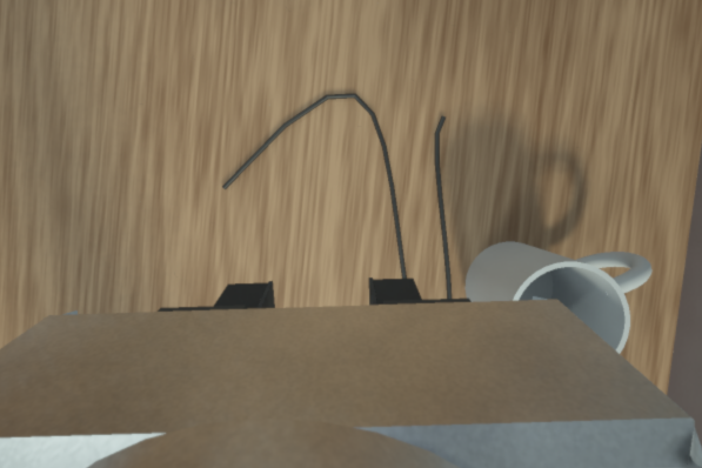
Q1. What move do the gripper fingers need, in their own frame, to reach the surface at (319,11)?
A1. 1.1 cm to the left / 14.0 cm up / 18.8 cm forward

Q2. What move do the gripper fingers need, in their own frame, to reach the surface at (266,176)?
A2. 5.1 cm to the left / 1.9 cm up / 16.5 cm forward

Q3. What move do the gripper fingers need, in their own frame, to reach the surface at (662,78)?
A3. 24.6 cm to the right / 9.1 cm up / 17.6 cm forward

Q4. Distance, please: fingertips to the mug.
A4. About 21.3 cm

